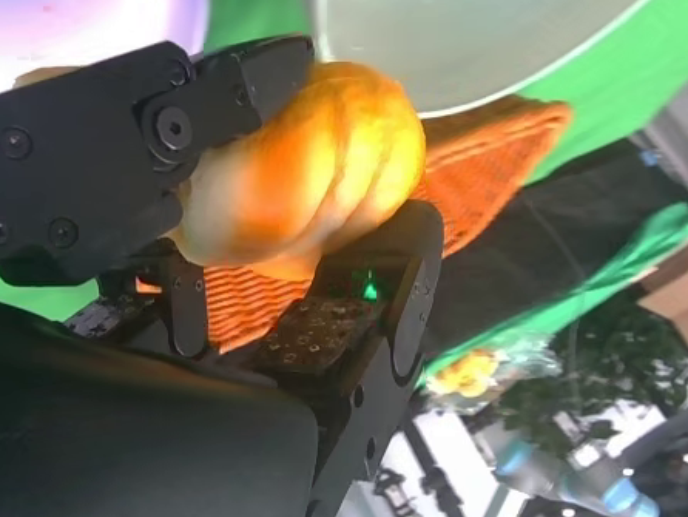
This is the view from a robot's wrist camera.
I need the actual distance from point [503, 326] to point [400, 11], not the on-screen one.
829mm
So how far is point [360, 34] from point [118, 28]?
100mm
how far away is point [503, 326] from the camera in this shot
1028mm
From where this photo was taken, how far away is point [360, 34]?
255mm
In terms of depth, which comes first from the camera: point [118, 28] or point [685, 304]?
Point [118, 28]
What's the depth of point [400, 11] in this frame?
270mm
Work out how far point [491, 392] is from the camera's viewpoint.
1101mm
